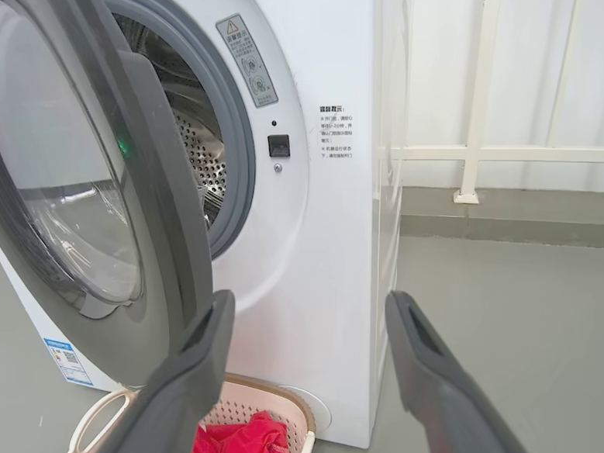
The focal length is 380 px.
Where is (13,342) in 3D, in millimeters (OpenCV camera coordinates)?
(-656, 263, 825)

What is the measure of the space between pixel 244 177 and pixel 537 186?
3.419ft

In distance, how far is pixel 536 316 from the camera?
755 millimetres

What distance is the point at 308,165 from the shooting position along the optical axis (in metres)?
0.360

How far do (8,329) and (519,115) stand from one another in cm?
140.0

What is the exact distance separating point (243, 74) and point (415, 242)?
820 millimetres

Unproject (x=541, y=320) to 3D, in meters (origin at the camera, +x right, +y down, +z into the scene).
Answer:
(0.469, 0.185, 0.742)

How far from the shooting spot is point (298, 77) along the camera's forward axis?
12.83 inches

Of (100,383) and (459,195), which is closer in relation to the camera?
(100,383)

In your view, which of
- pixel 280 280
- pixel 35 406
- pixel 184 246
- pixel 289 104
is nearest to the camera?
pixel 184 246

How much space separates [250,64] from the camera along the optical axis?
1.146 ft

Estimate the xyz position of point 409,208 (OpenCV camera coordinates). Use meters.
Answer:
(0.300, -0.050, 1.077)

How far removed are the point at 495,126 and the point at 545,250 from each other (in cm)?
35.6

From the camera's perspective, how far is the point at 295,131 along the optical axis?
14.31 inches

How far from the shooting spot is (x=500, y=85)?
1.003 metres

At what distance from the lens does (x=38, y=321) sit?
0.617 metres

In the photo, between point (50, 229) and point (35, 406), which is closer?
point (50, 229)

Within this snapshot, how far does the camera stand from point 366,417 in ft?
1.579

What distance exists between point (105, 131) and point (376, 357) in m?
0.394

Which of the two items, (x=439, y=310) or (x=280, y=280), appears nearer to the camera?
(x=280, y=280)

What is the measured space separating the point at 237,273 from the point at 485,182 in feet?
3.113

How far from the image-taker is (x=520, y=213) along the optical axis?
1.020 meters

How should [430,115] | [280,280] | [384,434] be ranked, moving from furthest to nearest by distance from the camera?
[430,115] > [384,434] > [280,280]
